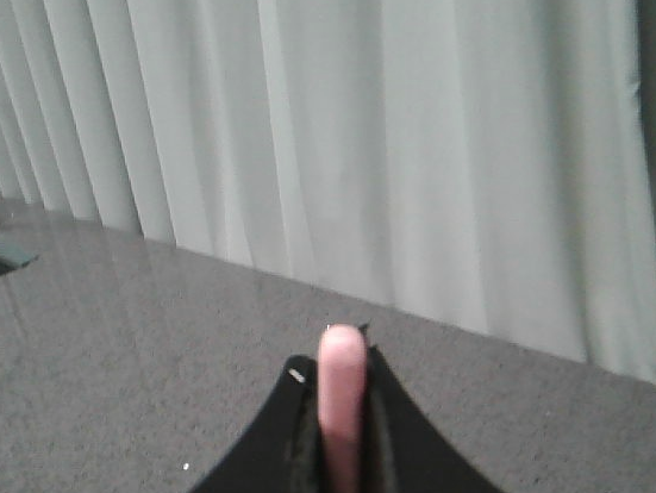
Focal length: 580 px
### Depth reading at the spot at pixel (494, 50)? Reply in plain English.
The depth at the spot at pixel (494, 50) is 22.5 inches.

### What's the depth of the pale pink chopstick at (341, 382) in this frame? Reply in plain English.
The depth of the pale pink chopstick at (341, 382) is 3.7 inches.

### How far off is the spot at pixel (192, 335) from whoever took this picture? Reply in plain English.
The spot at pixel (192, 335) has a depth from the camera of 30.9 inches.

### What's the depth of the spot at pixel (42, 104) in this frame? Reply in plain English.
The depth at the spot at pixel (42, 104) is 44.7 inches.

### Please tell me the depth of the spot at pixel (47, 401) as seen from the camera. Reply in plain English.
From the viewpoint of this photo, the spot at pixel (47, 401) is 26.9 inches away.

### How far is the pale pink chopstick at (341, 382) away from the spot at pixel (42, 104)? Reply in plain English.
The vector from the pale pink chopstick at (341, 382) to the spot at pixel (42, 104) has a length of 47.9 inches.

### Give me the depth of the spot at pixel (81, 385). Reply in plain English.
The range from the camera to the spot at pixel (81, 385) is 27.8 inches.

### What distance separates the spot at pixel (404, 112) from the camera? Reply in plain English.
The depth of the spot at pixel (404, 112) is 26.3 inches.

